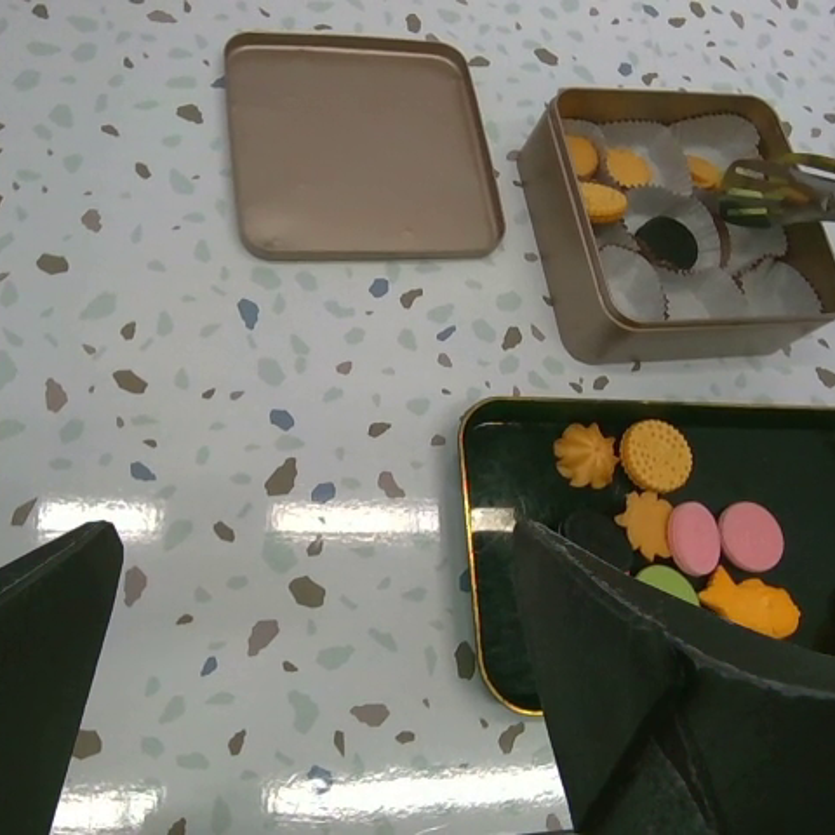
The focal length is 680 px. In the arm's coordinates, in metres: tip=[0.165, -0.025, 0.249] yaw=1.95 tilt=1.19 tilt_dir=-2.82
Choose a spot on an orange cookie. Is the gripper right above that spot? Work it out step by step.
Orange cookie: pixel (646, 514)
Where the gripper would land: (260, 611)
Offset right in the picture ≈ 0.230 m
Offset up in the picture ≈ 0.059 m
Picture right, in the arm's axes = (cos(yaw), sin(yaw)) = (cos(1.95), sin(1.95)) = (-0.370, 0.929)
Picture up, in the arm's axes = (-sin(yaw), cos(yaw)) = (-0.929, -0.370)
Move = offset right × picture right + offset up × picture up = 0.230 × (-0.370, 0.929) + 0.059 × (-0.929, -0.370) = (-0.140, 0.192) m
Target = tip + move = (0.165, -0.025) + (-0.140, 0.192) = (0.025, 0.167) m
Distance to move = √((-0.140)² + 0.192²) = 0.238 m
Lined up (within 0.02 m)? 0.238 ≥ 0.02, so no
